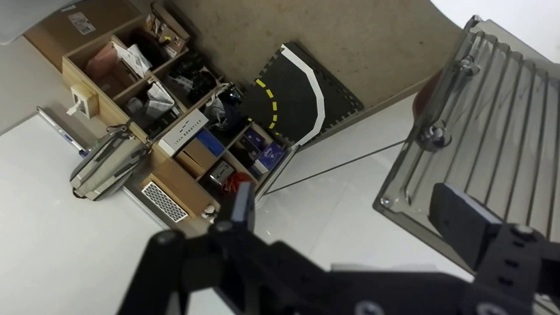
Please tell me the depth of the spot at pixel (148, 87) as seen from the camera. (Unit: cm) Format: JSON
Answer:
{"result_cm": 242}
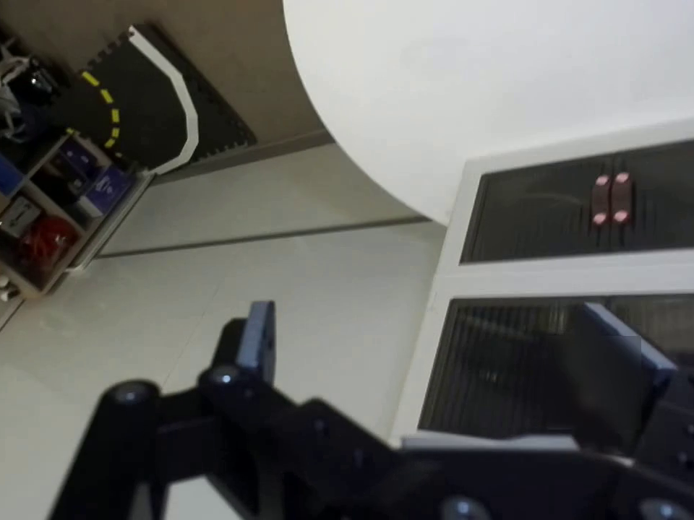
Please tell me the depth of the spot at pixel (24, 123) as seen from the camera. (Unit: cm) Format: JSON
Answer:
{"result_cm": 226}
